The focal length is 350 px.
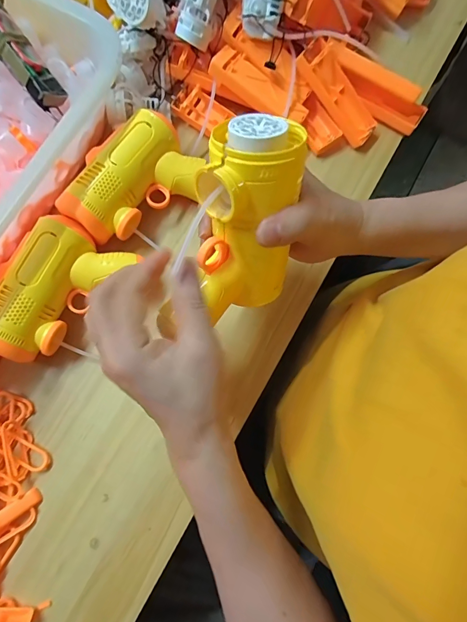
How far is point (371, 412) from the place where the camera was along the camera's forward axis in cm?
22.1

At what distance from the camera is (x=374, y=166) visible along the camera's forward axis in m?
0.453

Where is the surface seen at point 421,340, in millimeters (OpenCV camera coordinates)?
(115, 19, 220)

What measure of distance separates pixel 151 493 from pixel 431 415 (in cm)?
24.6

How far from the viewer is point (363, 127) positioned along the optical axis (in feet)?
1.323

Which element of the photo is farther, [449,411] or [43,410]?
[43,410]

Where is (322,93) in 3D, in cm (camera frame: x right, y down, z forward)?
(9.1, -22.4, 38.2)

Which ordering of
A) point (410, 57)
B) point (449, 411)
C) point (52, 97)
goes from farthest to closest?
1. point (410, 57)
2. point (52, 97)
3. point (449, 411)

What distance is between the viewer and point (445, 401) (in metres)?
0.187

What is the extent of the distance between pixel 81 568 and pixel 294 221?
34.5 centimetres

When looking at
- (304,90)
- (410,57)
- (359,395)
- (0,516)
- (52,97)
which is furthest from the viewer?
(410,57)

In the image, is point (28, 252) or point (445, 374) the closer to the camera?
point (445, 374)

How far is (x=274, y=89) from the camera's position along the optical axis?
0.375 meters

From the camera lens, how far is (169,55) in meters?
0.390

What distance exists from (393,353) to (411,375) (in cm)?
2.5

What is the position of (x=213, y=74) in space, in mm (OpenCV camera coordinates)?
(-22, -241, 373)

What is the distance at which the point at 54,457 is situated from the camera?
31.4cm

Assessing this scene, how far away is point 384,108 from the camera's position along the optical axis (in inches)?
16.02

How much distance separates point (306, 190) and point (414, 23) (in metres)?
0.372

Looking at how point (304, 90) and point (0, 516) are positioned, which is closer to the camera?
point (0, 516)

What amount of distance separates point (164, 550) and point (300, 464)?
0.518 feet

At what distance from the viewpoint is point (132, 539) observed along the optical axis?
0.303 meters

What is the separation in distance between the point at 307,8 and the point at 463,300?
0.318 m
